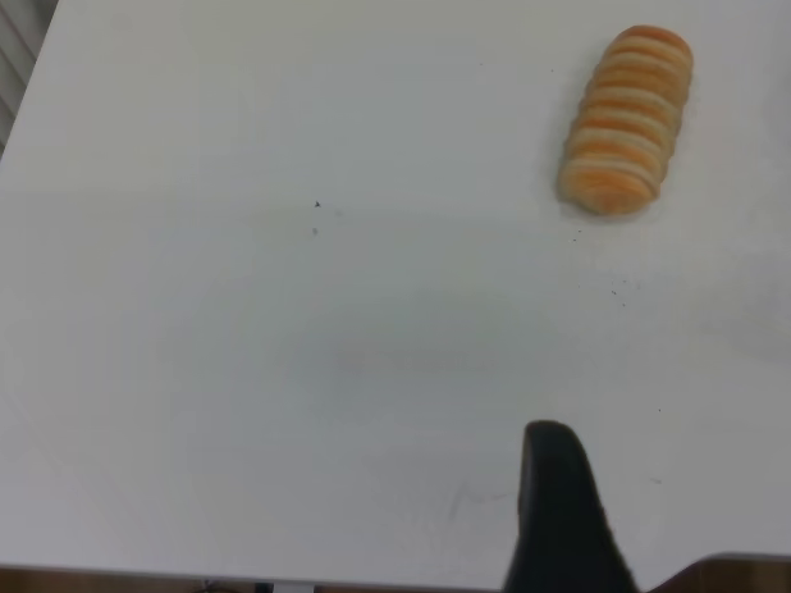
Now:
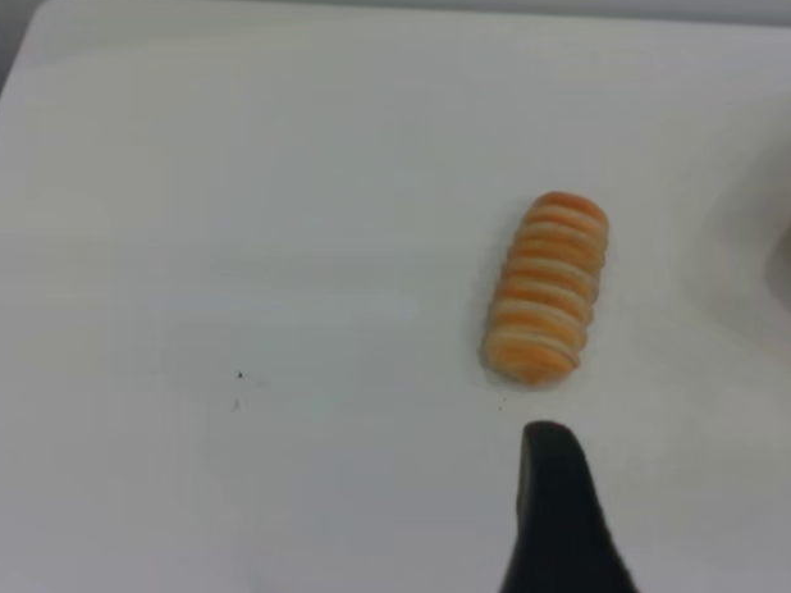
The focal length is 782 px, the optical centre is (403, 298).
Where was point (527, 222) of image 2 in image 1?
[610, 54]
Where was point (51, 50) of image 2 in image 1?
out of view
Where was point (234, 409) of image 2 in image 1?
[312, 234]
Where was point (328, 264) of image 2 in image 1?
[402, 101]
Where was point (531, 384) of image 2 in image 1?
[608, 216]
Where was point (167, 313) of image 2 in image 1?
[245, 144]
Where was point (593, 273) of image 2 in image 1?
[677, 105]
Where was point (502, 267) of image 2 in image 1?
[580, 103]
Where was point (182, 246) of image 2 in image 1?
[258, 82]
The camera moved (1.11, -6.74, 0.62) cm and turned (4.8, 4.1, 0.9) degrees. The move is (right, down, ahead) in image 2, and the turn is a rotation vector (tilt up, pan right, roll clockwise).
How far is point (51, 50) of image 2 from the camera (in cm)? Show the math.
Same point in image 1: out of view, so can't triangulate
Depth by eye ≈ 64.9 cm
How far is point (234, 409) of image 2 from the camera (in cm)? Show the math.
Same point in image 1: (312, 234)
Lens distortion: small
Without the rotation = (312, 234) rotated by (-4.8, -4.1, -0.9) degrees = (255, 301)
Shift in y = 301 - 409 = -108 px
Pixels from centre = 301 - 298 = 3 px
Depth = (focal length * move down - pixels from centre * move ahead) / shift = (782 * (-6.74) - 3 * 0.62) / (-108) = (-5270.68 - 1.86) / (-108) = -5272.54 / (-108) = 48.8 cm
